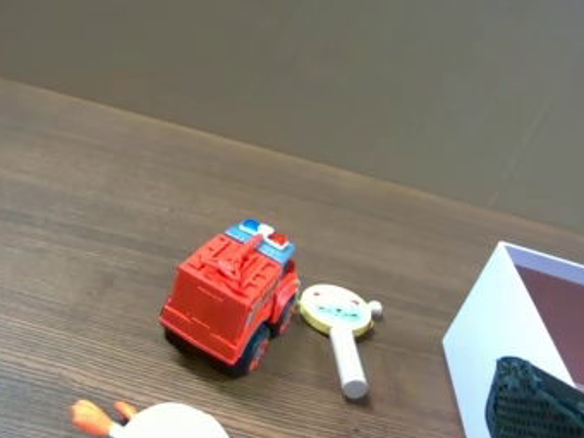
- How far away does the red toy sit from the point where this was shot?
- 30 cm
